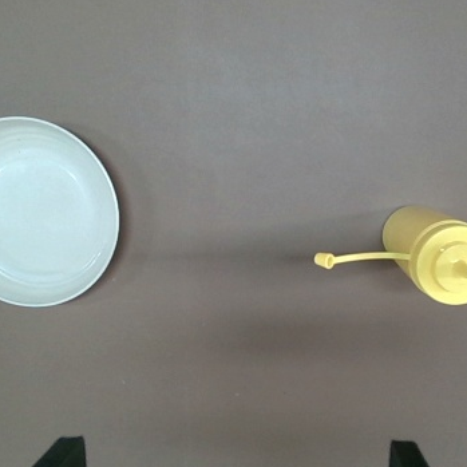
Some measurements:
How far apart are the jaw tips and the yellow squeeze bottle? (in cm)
26.8 cm
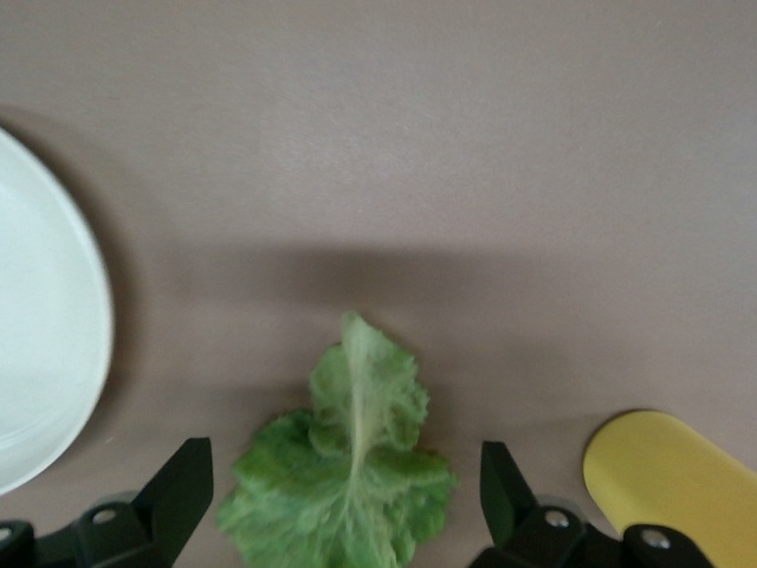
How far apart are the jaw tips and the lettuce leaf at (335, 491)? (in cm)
8.4 cm
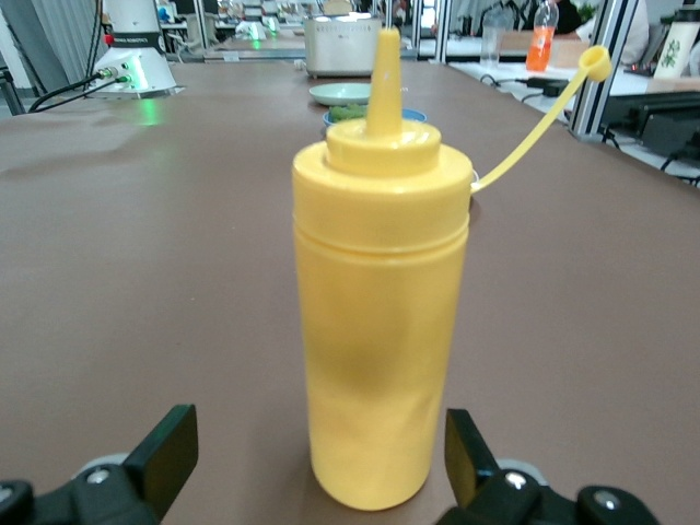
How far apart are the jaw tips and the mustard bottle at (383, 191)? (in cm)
9.5 cm
